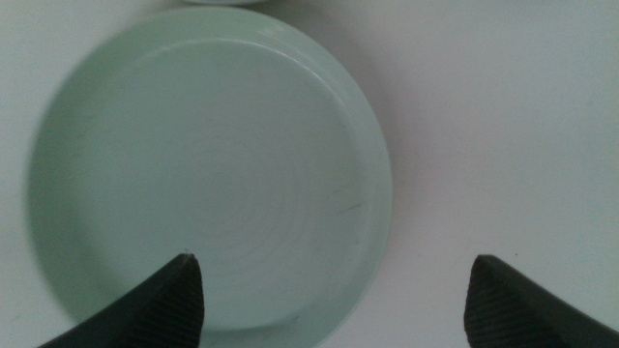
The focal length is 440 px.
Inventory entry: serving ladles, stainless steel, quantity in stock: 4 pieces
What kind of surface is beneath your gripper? It is a plain, whitish flat surface.
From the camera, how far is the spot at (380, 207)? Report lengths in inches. 8.9
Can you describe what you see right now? A large, empty pale green round dish sits on a whitish surface, with the edge of another pale object at the top and two dark gripper fingers at the bottom.
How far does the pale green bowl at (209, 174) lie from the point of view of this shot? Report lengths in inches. 9.3
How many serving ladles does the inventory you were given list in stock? The inventory lists 4 pieces.
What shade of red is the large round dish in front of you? It's pale green, not red.
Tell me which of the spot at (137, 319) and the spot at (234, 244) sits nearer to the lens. spot at (137, 319)
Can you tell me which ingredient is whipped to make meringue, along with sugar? Egg whites.
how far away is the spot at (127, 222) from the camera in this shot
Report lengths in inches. 9.4
